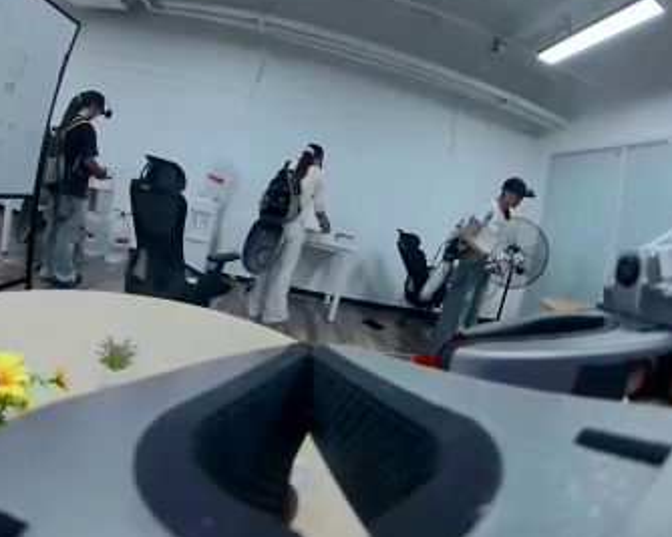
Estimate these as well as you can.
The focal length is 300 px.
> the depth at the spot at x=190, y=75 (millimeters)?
It's roughly 2669 mm from the lens.
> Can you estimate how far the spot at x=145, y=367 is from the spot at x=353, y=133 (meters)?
It's about 3.155 m.
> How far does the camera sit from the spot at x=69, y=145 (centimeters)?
Somewhere near 162.8 cm.
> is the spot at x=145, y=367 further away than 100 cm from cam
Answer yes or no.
No
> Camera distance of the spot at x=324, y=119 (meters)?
Its depth is about 3.046 m.
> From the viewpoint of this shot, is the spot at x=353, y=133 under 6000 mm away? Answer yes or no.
Yes
